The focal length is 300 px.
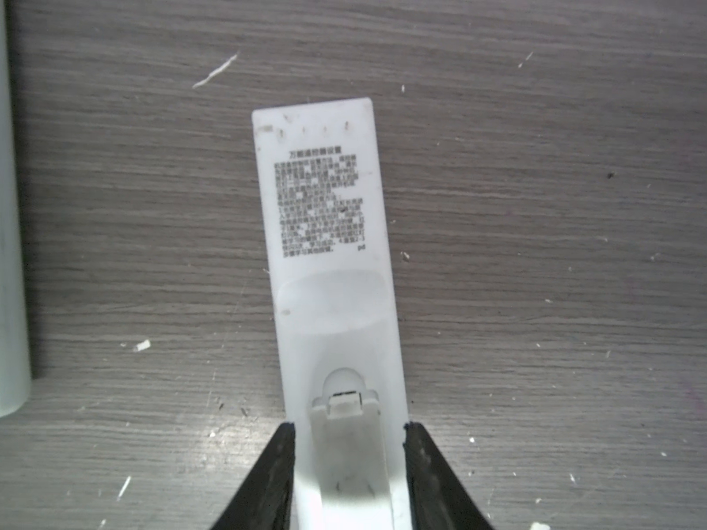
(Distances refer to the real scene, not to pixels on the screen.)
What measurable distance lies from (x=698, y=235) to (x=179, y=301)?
0.241 metres

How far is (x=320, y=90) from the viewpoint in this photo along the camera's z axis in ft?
0.440

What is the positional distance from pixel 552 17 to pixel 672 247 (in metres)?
0.115

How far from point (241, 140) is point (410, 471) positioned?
0.448 ft

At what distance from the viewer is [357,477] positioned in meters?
0.113

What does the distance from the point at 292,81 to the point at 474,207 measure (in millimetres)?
98

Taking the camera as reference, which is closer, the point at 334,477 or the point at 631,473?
the point at 334,477

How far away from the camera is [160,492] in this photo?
12.8 centimetres

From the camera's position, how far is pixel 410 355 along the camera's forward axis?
0.134 metres

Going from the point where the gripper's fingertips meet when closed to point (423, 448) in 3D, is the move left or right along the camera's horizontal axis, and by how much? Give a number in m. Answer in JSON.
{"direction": "right", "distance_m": 0.020}

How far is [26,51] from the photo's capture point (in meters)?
0.128

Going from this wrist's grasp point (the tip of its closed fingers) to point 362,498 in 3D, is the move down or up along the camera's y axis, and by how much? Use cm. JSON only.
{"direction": "down", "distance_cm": 3.2}

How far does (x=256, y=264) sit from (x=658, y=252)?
18.7 centimetres

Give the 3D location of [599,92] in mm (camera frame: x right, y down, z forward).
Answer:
(115, -75, 140)

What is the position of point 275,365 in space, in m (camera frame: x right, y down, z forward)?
(-0.035, 0.042, 0.131)

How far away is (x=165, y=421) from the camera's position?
128mm

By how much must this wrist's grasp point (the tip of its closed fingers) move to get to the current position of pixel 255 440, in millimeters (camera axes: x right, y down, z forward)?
(-42, 21, 36)

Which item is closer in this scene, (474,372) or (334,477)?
(334,477)

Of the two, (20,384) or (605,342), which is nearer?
(20,384)

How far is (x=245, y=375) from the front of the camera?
130 millimetres

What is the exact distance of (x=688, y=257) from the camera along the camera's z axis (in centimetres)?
14.0

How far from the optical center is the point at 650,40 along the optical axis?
5.56 inches

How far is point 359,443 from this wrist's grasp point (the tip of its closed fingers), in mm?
24

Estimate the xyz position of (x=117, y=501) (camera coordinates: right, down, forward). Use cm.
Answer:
(-10.2, 9.6, 12.7)

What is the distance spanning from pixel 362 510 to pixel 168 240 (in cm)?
13.0
